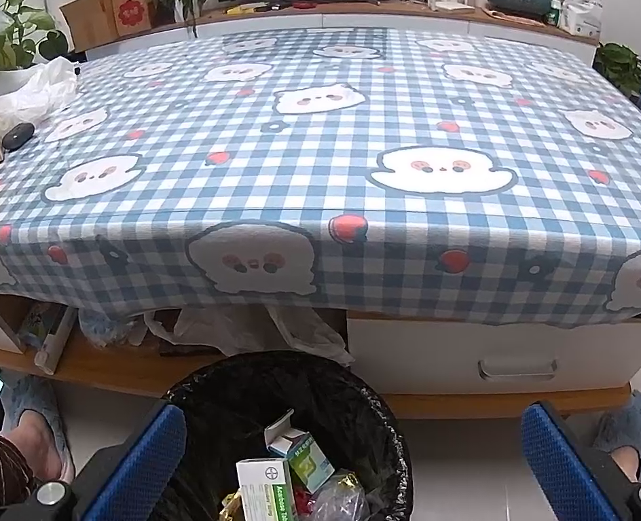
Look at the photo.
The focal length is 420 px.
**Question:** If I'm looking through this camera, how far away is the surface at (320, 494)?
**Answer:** approx. 18.8 in

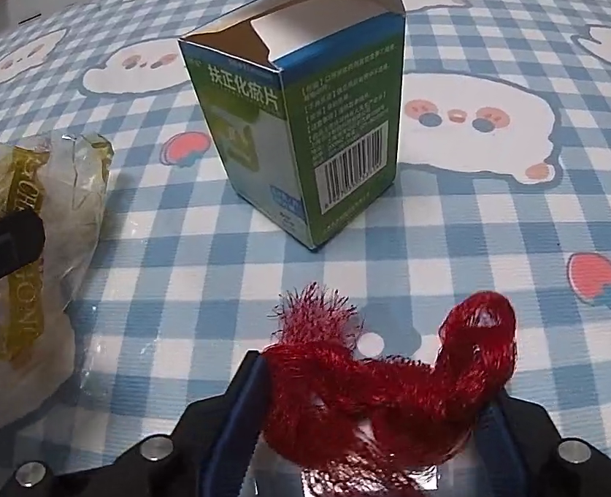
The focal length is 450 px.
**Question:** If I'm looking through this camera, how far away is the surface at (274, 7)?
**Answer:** approx. 4.7 in

